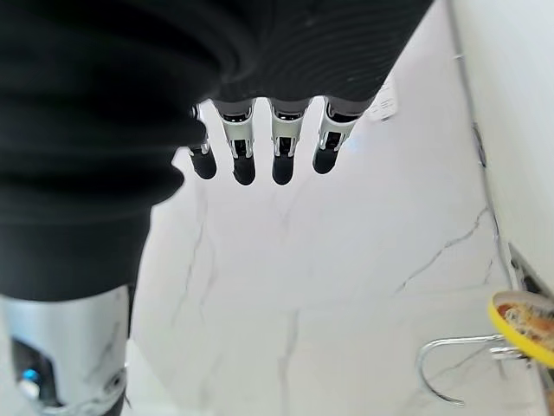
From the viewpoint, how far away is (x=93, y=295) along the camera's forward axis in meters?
0.081

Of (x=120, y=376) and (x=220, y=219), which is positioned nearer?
(x=120, y=376)

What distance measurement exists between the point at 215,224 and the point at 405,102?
2.479 feet

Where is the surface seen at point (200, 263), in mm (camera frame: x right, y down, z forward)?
(-266, 175, 1148)

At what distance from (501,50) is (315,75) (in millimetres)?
513

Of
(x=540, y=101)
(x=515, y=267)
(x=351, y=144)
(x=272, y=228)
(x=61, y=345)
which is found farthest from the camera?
(x=272, y=228)

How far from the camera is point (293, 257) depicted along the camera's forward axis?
1002 millimetres

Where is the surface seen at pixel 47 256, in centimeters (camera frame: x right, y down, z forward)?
(-5.2, 0.8, 6.6)

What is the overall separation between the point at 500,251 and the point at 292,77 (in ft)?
2.749

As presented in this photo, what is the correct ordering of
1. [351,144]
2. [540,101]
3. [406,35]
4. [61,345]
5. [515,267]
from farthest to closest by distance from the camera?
[351,144] → [515,267] → [540,101] → [61,345] → [406,35]

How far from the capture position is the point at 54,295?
78 millimetres

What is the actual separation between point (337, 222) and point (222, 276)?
513 mm

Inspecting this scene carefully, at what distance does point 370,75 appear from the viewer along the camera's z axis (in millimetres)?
76

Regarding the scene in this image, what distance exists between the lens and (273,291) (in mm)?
1038

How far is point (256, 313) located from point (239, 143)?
1.003 meters

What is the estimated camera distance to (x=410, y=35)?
64 mm

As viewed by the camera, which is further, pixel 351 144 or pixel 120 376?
pixel 351 144

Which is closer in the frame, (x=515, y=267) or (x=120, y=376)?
(x=120, y=376)

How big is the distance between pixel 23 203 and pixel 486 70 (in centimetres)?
66.6

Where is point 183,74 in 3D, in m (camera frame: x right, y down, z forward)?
(-0.015, -0.028, 0.052)

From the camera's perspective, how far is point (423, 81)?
69.7cm

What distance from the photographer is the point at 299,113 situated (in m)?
0.139

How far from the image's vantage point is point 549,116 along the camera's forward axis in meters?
0.300
